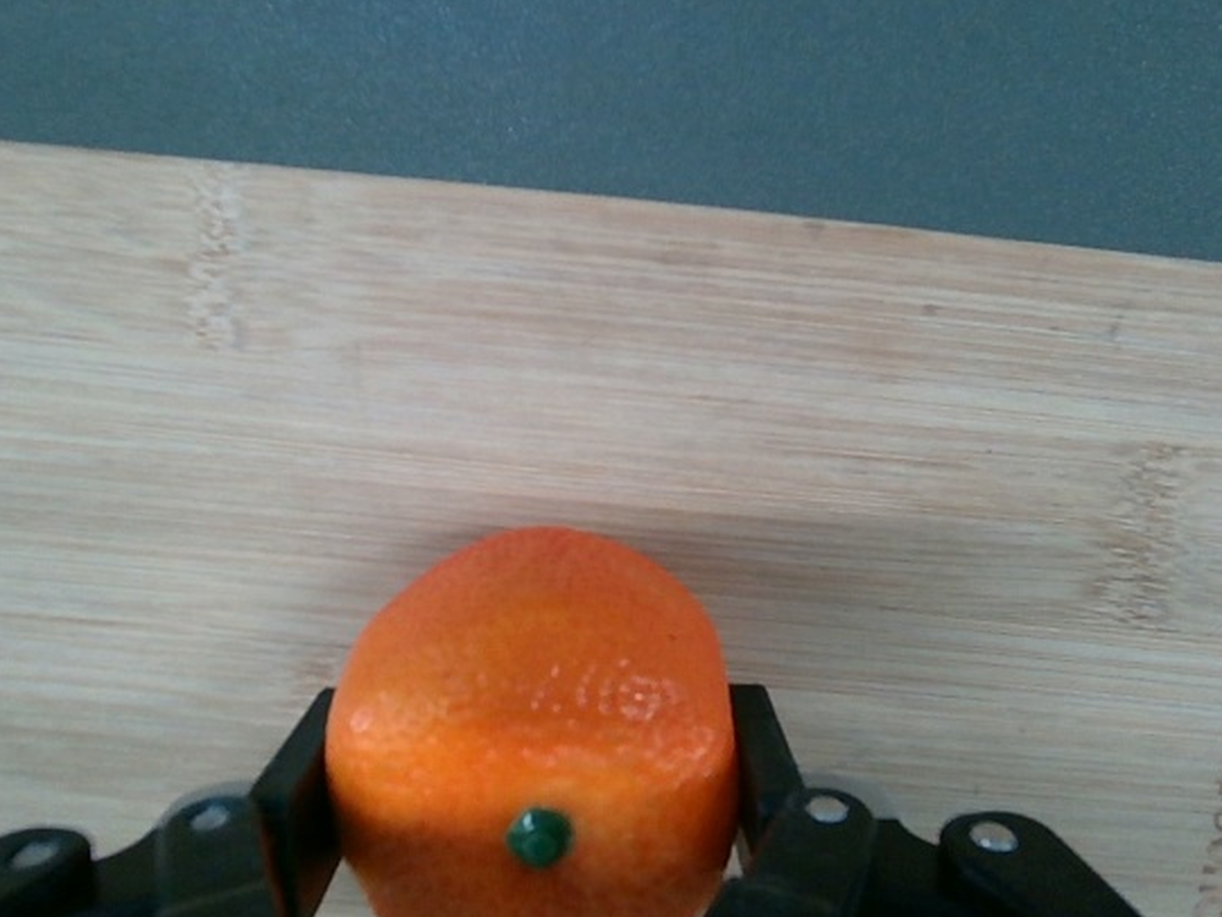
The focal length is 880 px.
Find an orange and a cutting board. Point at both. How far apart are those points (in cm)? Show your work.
Orange: pixel (531, 732), depth ≈ 11.4 cm
Cutting board: pixel (979, 491), depth ≈ 16.8 cm
Gap in the image plane ≈ 8.7 cm
Depth gap = 16.8 - 11.4 = 5.4 cm
Total distance = √(gap in the image plane² + depth gap²) = √(8.7² + 5.4²) = 10.2 cm
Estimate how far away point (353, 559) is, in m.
0.17
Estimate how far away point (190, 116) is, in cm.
17.1
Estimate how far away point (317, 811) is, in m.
0.13
